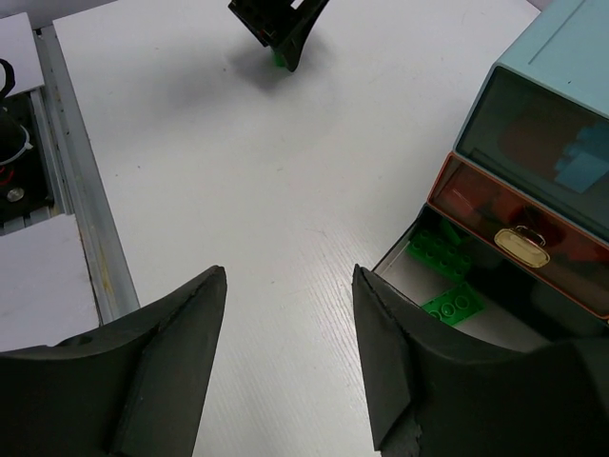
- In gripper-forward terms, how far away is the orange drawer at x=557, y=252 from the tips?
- The orange drawer at x=557, y=252 lies ahead of the gripper tips, along the gripper axis, by 8.0 centimetres.
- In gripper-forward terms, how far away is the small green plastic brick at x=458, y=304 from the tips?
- The small green plastic brick at x=458, y=304 lies ahead of the gripper tips, along the gripper axis, by 9.6 centimetres.
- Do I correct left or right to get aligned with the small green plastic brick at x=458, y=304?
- To line up with the small green plastic brick at x=458, y=304, the gripper must shift right.
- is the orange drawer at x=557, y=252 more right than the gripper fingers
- Yes
